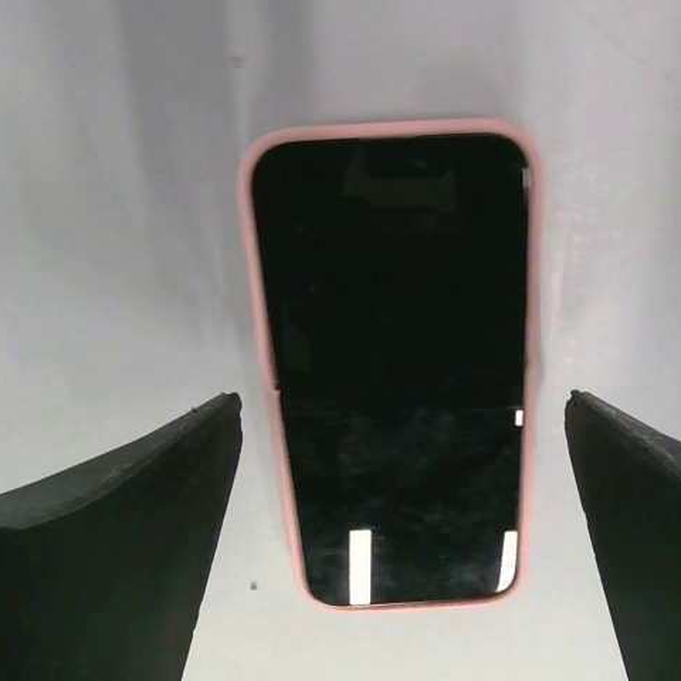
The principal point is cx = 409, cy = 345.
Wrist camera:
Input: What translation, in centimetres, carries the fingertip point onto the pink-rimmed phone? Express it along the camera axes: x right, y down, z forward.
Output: (-0.2, -4.4, -1.0)
